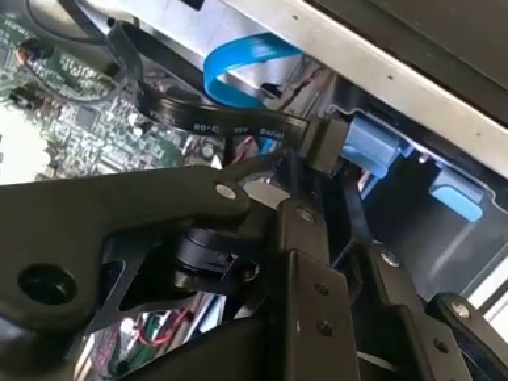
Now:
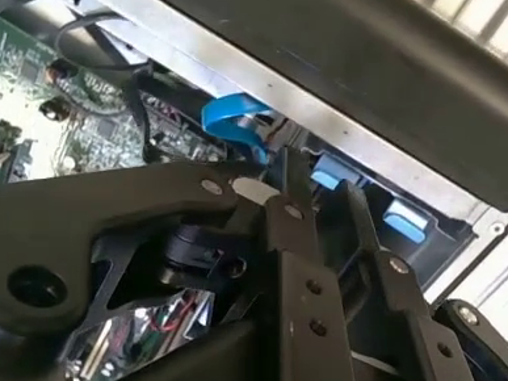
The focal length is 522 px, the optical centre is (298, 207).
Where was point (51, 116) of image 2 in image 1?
[23, 104]
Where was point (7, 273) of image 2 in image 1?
on the gripper
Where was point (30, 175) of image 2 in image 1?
[0, 174]
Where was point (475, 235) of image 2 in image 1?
out of view
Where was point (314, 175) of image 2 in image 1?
[345, 139]
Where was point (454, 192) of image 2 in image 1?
out of view
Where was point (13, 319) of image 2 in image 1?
on the gripper
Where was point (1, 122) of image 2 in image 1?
out of view
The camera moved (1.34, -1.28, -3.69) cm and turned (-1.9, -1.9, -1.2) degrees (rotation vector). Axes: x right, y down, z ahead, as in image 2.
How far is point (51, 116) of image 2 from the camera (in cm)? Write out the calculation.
Same point in image 1: (23, 104)
Lens distortion: small
With the camera's turn undone = (23, 104) rotated by (1.9, 1.9, 1.2) degrees = (45, 82)
Parallax in y = 82 - 116 = -34 px
Pixels from centre = 82 - 207 = -125 px
Depth = (focal length * move down - pixels from centre * move ahead) / parallax = (522 * (-1.28) - (-125) * (-3.69)) / (-34) = (-668.16 - 461.25) / (-34) = -1129.41 / (-34) = 33.2 cm
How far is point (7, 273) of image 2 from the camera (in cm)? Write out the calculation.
Same point in image 1: it moves with the camera, so can't triangulate
Estimated depth: about 6.8 cm
